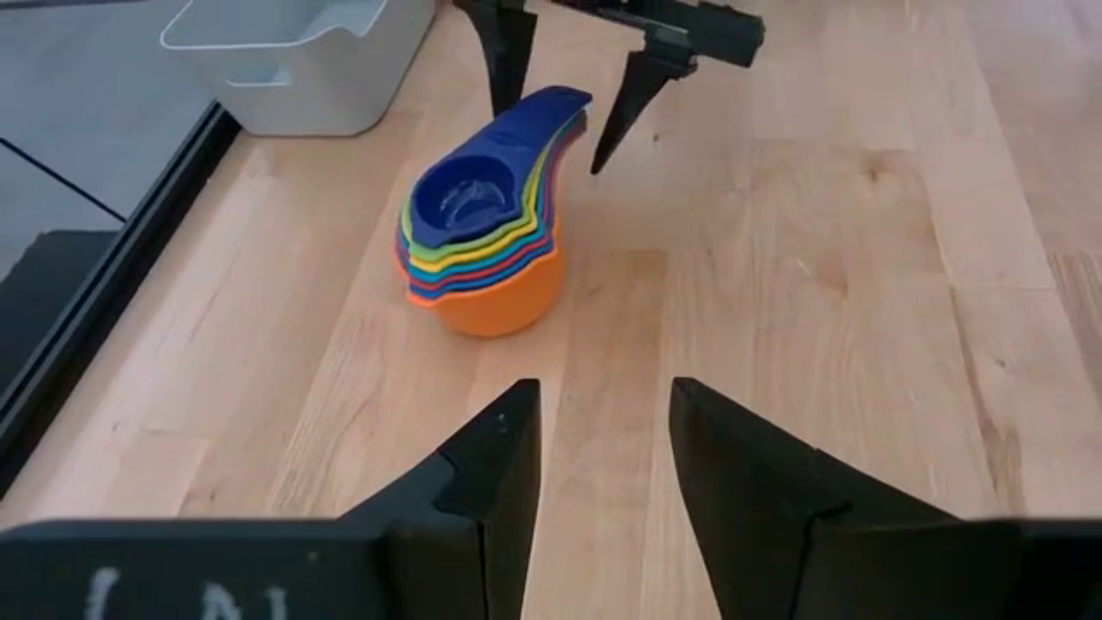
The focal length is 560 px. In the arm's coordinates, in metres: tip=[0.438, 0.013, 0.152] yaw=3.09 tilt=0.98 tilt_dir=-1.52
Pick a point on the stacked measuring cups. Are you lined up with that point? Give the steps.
Stacked measuring cups: at (482, 241)
Spot straight below the gripper: (635, 572)
Gap right in the image: about -0.056 m
Gap up in the image: about 0.127 m
Image right, in the arm's axes = (cos(yaw), sin(yaw)) = (cos(3.09), sin(3.09)) = (-0.999, 0.052)
Image up, in the arm's axes = (-sin(yaw), cos(yaw)) = (-0.052, -0.999)
Move = gap right * image right + gap up * image up = -0.056 * (-0.999, 0.052) + 0.127 * (-0.052, -0.999) = (0.049, -0.130) m
Target = tip + move = (0.438, 0.013) + (0.049, -0.130) = (0.487, -0.117) m
Length of the move = sqrt(0.049^2 + (-0.130)^2) = 0.139 m
Lined up (within 0.02 m)? 0.139 >= 0.02, so no
